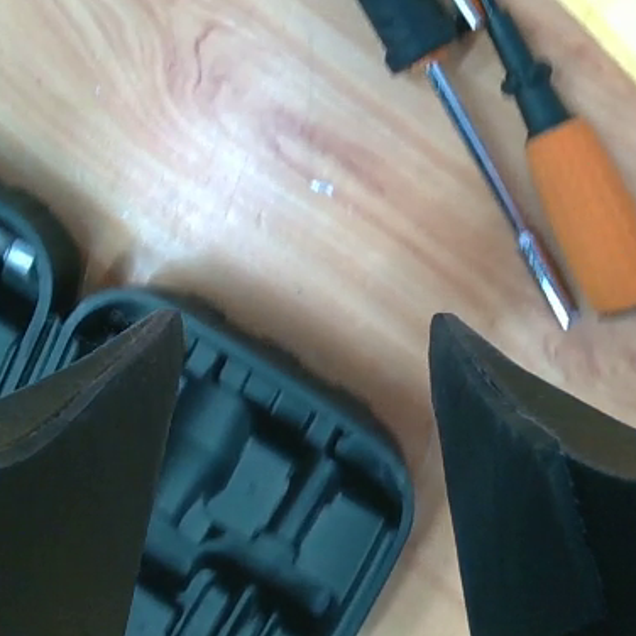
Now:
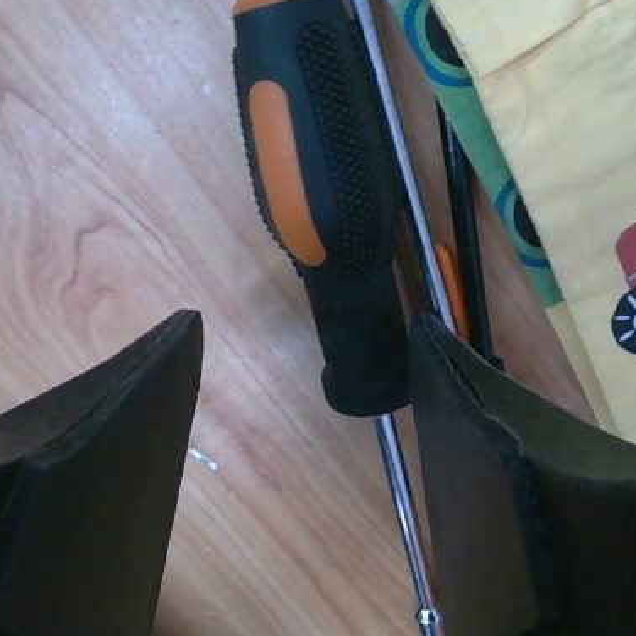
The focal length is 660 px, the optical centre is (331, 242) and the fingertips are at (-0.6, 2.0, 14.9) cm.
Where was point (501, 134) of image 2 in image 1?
out of view
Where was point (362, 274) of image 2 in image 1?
out of view
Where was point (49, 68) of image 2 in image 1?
out of view
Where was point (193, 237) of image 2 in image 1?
[272, 14]
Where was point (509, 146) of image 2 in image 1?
out of view
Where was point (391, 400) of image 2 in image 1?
[430, 37]
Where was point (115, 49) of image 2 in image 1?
out of view
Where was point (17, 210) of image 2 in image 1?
[152, 42]
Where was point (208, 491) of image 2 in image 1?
[332, 212]
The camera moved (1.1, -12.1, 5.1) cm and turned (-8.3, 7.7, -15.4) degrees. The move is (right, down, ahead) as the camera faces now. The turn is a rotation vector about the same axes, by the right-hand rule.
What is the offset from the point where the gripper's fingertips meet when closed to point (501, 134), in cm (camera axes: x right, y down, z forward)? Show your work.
Match in image 1: out of view, so can't triangulate
Estimated depth: about 14.4 cm
Right of the camera = (x - centre x) * depth / focal length = (501 - 331) * 14.4 / 660 = 3.7 cm
Down from the camera = (y - centre y) * depth / focal length = (134 - 242) * 14.4 / 660 = -2.4 cm
Offset = (right, down, depth) - fingertips = (3.7, -2.4, 14.4) - (-0.6, 2.0, 14.9) = (4.3, -4.4, -0.5) cm
Would closing now pinch that exact spot? no
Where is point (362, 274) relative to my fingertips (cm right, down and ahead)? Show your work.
Match in image 1: out of view, so can't triangulate
Estimated depth: about 14.0 cm
Right of the camera = (x - centre x) * depth / focal length = (362 - 331) * 14.0 / 660 = 0.7 cm
Down from the camera = (y - centre y) * depth / focal length = (274 - 242) * 14.0 / 660 = 0.7 cm
Offset = (right, down, depth) - fingertips = (0.7, 0.7, 14.0) - (-0.6, 2.0, 14.9) = (1.3, -1.3, -0.9) cm
Would closing now pinch that exact spot? maybe
